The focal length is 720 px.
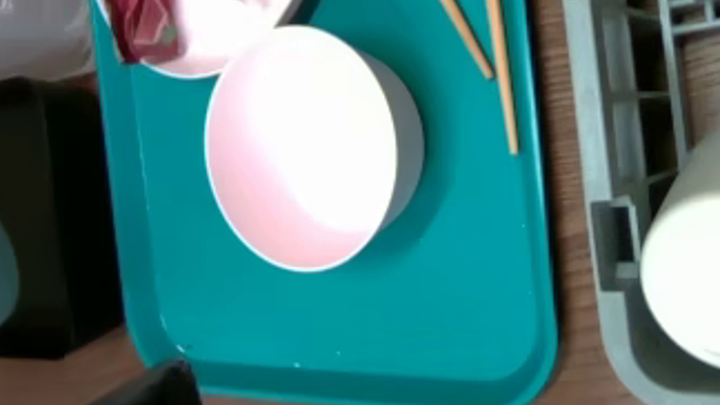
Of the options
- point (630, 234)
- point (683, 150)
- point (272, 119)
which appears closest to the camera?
point (630, 234)

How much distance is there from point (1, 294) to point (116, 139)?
4.56 inches

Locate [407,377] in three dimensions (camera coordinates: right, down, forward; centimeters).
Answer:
(2.8, 9.3, 39.9)

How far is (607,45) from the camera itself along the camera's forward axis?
0.23 m

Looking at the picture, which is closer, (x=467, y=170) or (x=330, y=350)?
(x=467, y=170)

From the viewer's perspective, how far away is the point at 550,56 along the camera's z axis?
32.6 centimetres

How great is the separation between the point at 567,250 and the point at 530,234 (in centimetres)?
2.0

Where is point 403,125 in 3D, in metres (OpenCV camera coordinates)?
(0.021, -0.036, 0.339)

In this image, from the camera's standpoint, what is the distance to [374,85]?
0.33 meters

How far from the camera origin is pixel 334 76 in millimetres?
378

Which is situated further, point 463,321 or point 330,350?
point 330,350

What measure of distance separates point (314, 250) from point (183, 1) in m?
0.19

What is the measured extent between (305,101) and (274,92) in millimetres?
17

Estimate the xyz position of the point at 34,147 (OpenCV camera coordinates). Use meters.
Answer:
(-0.233, -0.042, 0.570)

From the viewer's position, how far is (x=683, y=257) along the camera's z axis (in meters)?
0.20

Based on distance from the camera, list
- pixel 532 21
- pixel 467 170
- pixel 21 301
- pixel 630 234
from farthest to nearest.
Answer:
1. pixel 21 301
2. pixel 467 170
3. pixel 532 21
4. pixel 630 234

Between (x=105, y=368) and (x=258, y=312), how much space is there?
0.16 metres

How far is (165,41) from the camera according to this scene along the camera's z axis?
450 mm

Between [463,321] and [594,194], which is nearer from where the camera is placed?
[594,194]

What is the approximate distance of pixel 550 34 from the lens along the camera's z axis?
325 mm

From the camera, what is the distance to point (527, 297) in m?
0.35

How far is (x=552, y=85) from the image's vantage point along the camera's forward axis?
0.33 m

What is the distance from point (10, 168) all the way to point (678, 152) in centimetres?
49.7
